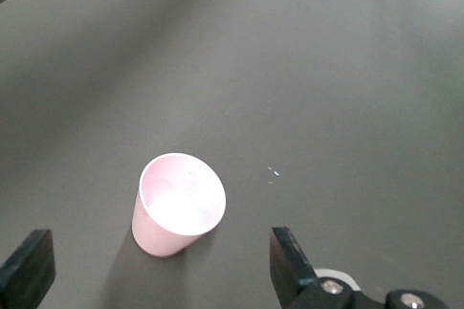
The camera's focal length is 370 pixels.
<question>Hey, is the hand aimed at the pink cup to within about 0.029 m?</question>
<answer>no</answer>
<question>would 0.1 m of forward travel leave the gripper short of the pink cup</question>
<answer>yes</answer>
